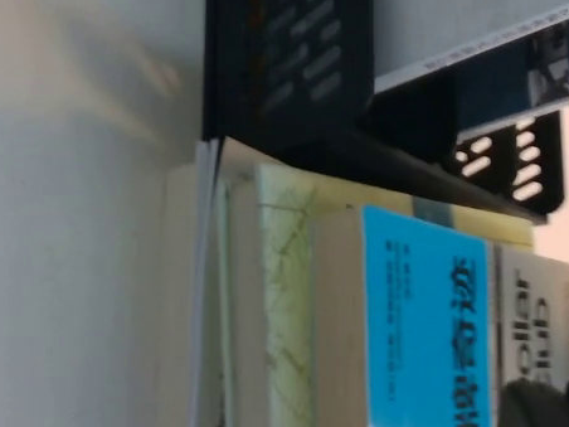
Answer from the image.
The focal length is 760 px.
**What distance is pixel (166, 168) from the camera at?**
Pixel (166, 168) sits about 380 millimeters away.

**Check whether the distance from the camera to pixel (49, 95) is below 260 millimeters. True or false?**
False

**Compute the norm of the vector from pixel (515, 420) to pixel (166, 168).**
My estimate is 295 millimeters.

